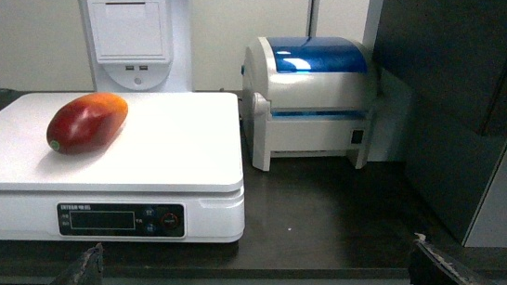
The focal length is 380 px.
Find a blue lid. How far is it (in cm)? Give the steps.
Position in the image: (289, 54)
Opposite edges: (274, 55), (361, 55)
Span in pixels = 361 - 274 = 87 px
Real span ≈ 11.7 cm
Distance from the camera = focal length * real span / span in pixels = 380 * 11.7 / 87 = 51.1 cm
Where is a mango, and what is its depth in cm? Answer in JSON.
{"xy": [84, 125], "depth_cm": 39.4}
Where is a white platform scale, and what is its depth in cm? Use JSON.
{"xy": [182, 198], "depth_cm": 37.6}
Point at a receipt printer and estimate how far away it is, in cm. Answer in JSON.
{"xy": [309, 86], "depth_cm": 49.8}
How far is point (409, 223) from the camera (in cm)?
45.6
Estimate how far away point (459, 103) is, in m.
0.33
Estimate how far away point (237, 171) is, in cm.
39.3
